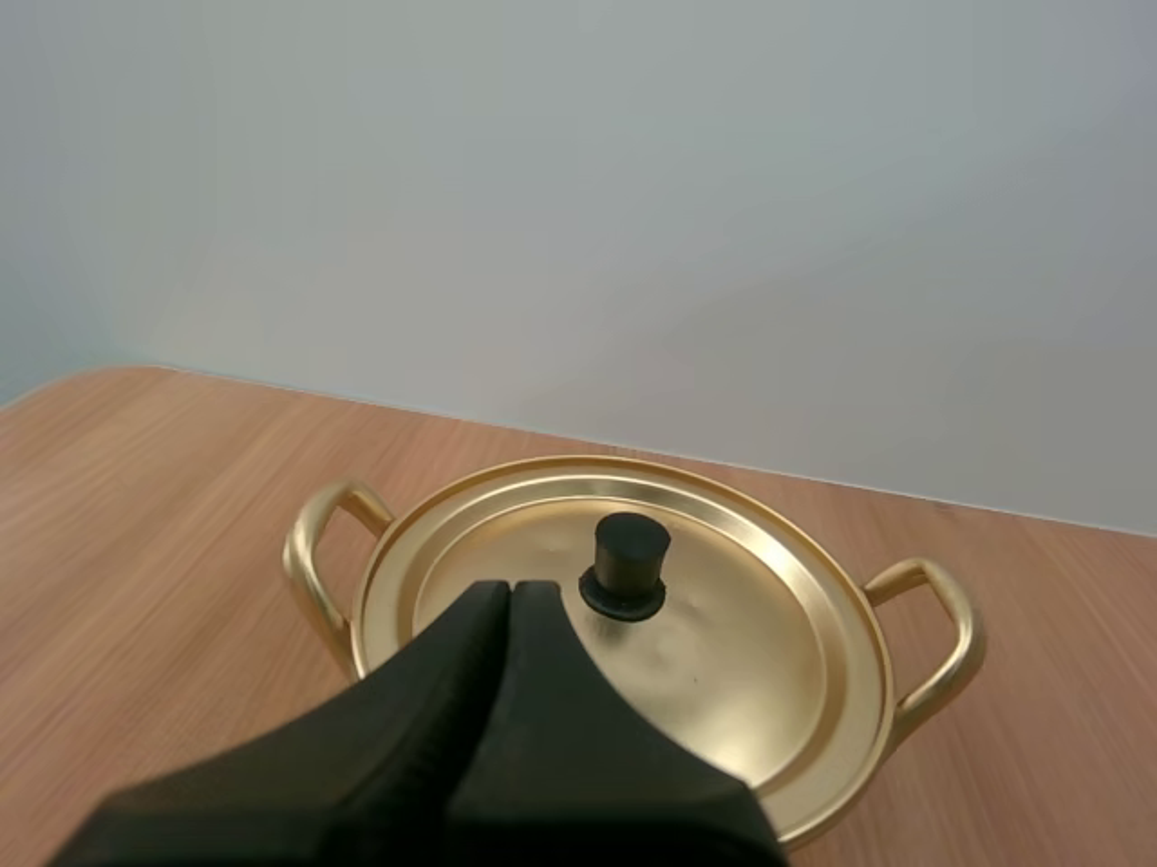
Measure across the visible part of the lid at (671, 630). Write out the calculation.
True size ~ 16.7 cm
Edge pixels: (399, 522), (889, 717)
Apparent size = sqrt((889 - 399)**2 + (717 - 522)**2) = 527 px
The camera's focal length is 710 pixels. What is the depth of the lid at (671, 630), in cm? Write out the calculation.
Distance from the camera = focal length * true size / apparent size = 710 * 16.7 / 527 = 22.5 cm
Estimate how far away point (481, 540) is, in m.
0.253
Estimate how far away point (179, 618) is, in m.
0.285
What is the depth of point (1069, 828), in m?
0.254
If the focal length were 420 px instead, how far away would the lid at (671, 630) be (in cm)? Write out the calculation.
Distance from the camera = focal length * true size / apparent size = 420 * 16.7 / 527 = 13.3 cm
